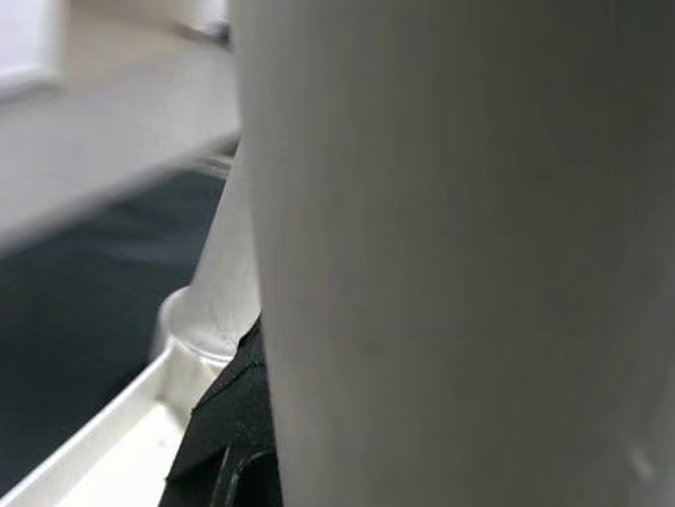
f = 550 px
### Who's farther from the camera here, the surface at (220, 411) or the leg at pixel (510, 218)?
The surface at (220, 411), I'd say.

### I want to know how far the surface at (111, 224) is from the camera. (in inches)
Close to 12.8 inches.

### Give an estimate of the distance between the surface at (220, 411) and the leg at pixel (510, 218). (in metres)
Approximately 0.047 metres.

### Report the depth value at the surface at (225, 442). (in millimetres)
66 millimetres, roughly.

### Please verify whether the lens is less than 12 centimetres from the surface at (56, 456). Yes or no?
no

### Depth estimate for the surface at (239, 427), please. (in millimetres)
67 millimetres from the camera.

